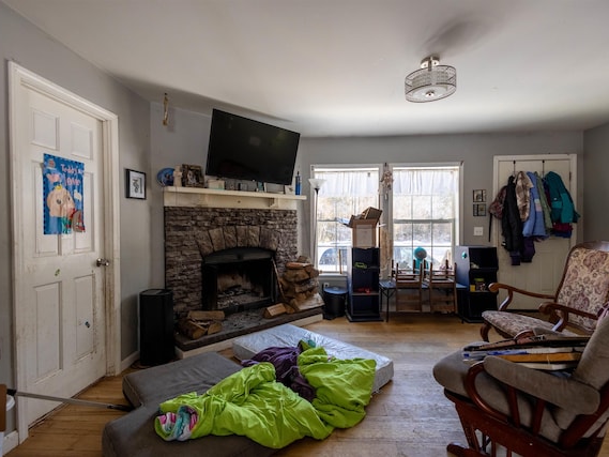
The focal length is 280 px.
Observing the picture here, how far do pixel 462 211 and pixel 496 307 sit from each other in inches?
52.2

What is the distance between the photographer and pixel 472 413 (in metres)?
1.32

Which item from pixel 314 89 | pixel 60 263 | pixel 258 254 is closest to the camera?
pixel 60 263

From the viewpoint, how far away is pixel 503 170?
3.78 meters

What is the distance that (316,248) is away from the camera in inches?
161

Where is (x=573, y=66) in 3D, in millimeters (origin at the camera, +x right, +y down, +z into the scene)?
(2039, -1225, 2105)

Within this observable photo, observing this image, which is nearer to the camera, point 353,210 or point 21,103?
point 21,103

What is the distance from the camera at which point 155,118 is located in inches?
112

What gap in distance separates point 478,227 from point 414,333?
5.89ft

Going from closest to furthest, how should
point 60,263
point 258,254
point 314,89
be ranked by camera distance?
1. point 60,263
2. point 314,89
3. point 258,254

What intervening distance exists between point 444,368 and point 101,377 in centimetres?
256

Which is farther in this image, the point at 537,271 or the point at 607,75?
the point at 537,271

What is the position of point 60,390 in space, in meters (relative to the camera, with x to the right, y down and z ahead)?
(-1.65, 1.09, 1.96)

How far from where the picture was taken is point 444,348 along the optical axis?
9.01ft

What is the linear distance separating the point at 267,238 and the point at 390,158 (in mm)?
2023

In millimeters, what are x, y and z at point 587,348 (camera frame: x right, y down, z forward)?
(1130, 478, 1108)

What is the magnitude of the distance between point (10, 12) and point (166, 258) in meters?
1.95

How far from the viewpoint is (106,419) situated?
185cm

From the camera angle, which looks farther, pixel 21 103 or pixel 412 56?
pixel 412 56

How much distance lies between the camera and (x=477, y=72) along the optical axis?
2.21 meters

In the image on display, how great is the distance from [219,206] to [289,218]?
97 cm

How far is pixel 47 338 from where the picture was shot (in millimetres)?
1882

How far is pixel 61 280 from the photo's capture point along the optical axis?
6.47ft
